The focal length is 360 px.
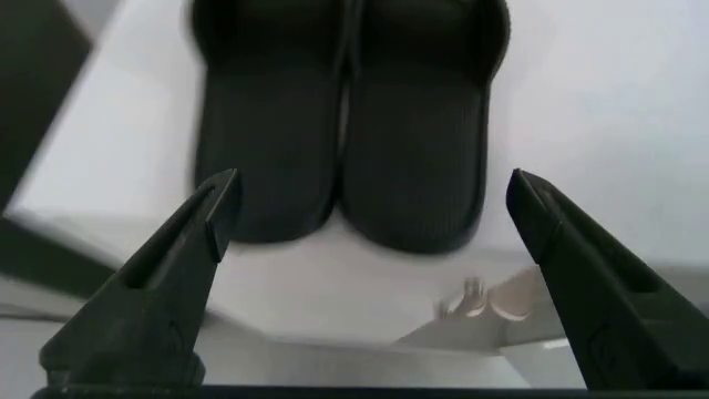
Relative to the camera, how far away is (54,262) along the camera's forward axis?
0.215 meters

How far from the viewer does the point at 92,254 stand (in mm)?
217

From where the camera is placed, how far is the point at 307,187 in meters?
0.194

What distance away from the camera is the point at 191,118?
261 mm

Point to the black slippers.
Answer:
(410, 122)

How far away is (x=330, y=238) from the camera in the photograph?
0.718ft

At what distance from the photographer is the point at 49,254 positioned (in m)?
0.217

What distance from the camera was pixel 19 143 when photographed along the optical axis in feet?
0.845
